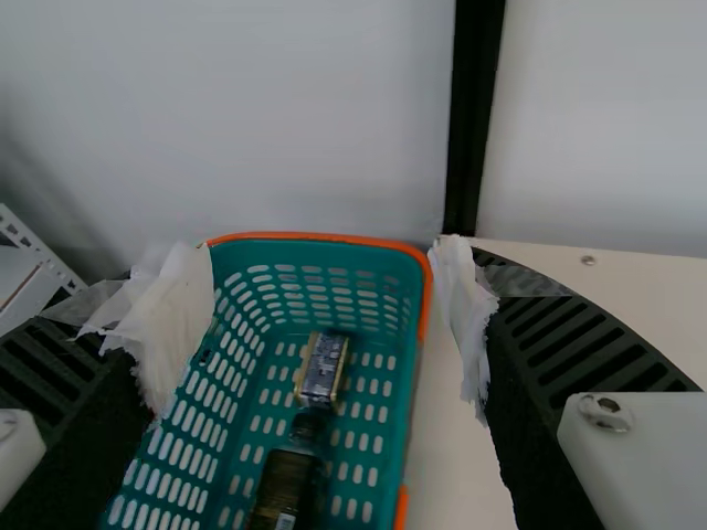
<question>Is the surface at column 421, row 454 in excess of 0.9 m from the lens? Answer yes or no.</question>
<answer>no</answer>
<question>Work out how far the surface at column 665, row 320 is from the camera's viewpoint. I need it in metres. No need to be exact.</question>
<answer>About 0.44 m.</answer>
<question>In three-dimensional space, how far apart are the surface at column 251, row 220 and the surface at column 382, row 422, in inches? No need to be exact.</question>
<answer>15 in</answer>
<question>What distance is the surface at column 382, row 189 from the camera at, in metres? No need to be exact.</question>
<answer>The depth is 0.58 m.</answer>
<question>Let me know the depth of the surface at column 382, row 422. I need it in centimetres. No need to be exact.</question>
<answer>Roughly 54 cm from the viewpoint.</answer>
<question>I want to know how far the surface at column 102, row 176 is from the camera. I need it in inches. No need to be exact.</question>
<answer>Estimated at 28 in.</answer>
